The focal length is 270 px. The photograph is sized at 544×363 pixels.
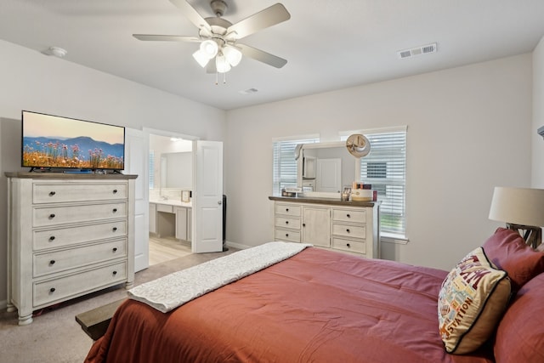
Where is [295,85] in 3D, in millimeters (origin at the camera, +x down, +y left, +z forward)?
(-1378, -335, 3842)

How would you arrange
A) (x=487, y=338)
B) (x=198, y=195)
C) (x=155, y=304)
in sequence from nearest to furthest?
(x=487, y=338), (x=155, y=304), (x=198, y=195)

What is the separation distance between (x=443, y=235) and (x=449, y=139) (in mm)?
1162

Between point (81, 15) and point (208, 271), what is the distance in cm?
235

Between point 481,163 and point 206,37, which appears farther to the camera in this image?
point 481,163

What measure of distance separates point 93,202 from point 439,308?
3.18 m

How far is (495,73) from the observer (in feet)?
9.78

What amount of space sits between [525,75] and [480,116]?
1.75ft

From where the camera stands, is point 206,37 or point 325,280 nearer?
point 325,280

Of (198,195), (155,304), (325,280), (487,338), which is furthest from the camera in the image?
(198,195)

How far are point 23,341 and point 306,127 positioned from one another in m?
3.99

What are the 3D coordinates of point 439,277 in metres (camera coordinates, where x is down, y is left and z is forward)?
(0.62, -1.08, 1.73)

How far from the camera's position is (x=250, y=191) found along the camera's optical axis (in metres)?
5.00

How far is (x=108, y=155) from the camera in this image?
320 cm

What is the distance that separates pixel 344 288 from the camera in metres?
1.57

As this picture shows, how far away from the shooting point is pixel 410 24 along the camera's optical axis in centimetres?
231

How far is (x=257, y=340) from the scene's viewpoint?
3.51 ft

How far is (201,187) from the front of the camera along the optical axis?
4664mm

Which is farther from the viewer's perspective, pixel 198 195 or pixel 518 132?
pixel 198 195

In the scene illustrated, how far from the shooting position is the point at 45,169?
2771mm

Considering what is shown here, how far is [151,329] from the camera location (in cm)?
128

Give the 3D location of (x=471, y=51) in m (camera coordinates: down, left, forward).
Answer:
(-1.35, -2.07, 2.78)

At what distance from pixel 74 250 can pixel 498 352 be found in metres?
3.34
